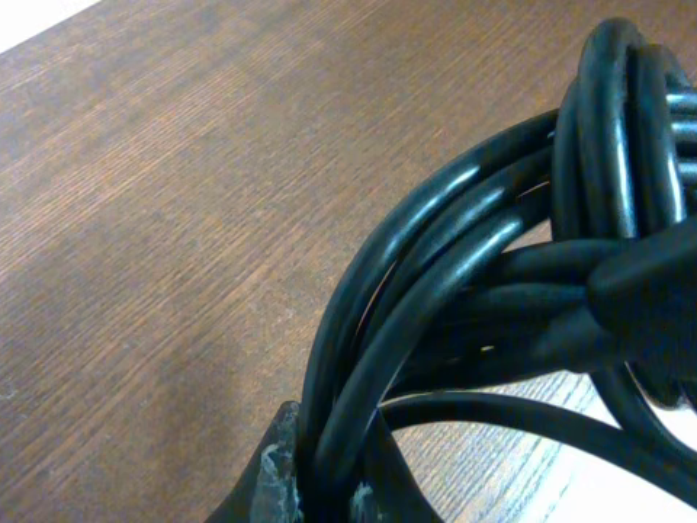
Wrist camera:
Q: Verify: the spot at (x=263, y=34) has smaller depth from the camera than the spot at (x=662, y=82). Write 1 for yes and 0 for no.
A: 0
Q: What depth does the camera see the spot at (x=362, y=23) at?
A: About 13.7 in.
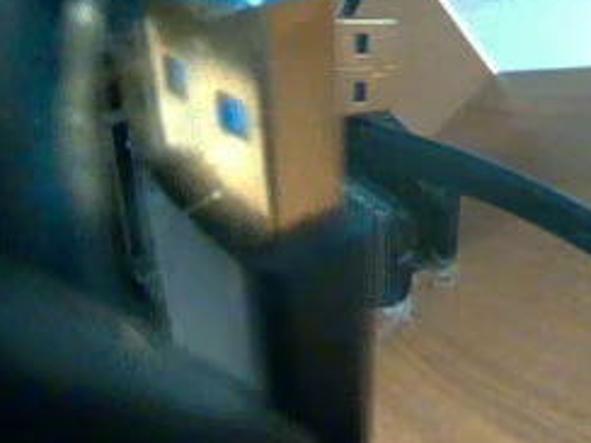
Q: Verify: the spot at (x=553, y=163) has smaller depth from the camera than the spot at (x=454, y=139). Write 1 for yes and 0 for no.
A: 1
Q: What depth does the camera see the spot at (x=444, y=335) at?
A: About 28.6 in.
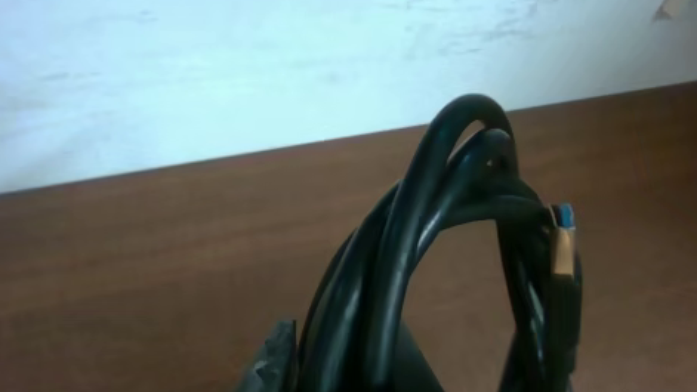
Q: Verify: the spot at (x=48, y=76) has smaller depth from the camera than the spot at (x=533, y=9). Write 1 for yes and 0 for no.
A: 1
Q: What depth does the camera see the spot at (x=99, y=99) at?
A: About 18.4 in.
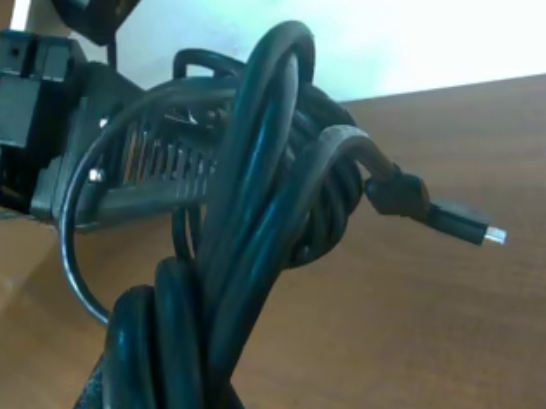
Q: Verify: the spot at (x=16, y=229) has smaller depth from the camera than the spot at (x=44, y=73). Write 1 for yes and 0 for no.
A: 0
Q: What depth does the camera see the spot at (x=458, y=136) at?
A: About 24.1 in.
